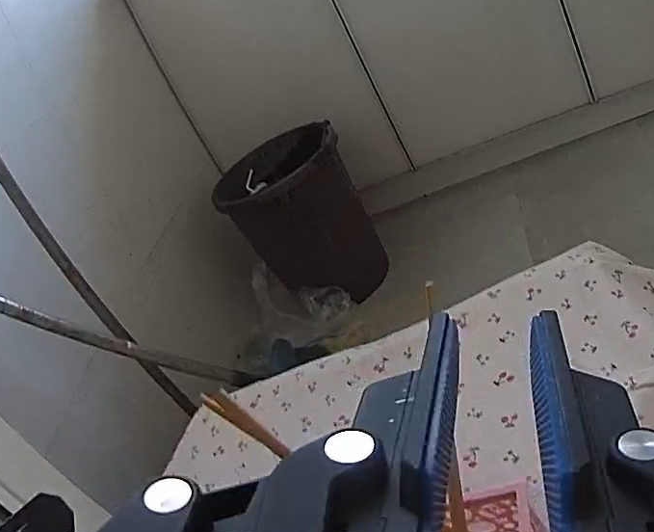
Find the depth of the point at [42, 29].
about 87 cm
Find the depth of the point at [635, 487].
about 6 cm
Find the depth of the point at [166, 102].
about 118 cm
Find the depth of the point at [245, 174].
about 115 cm
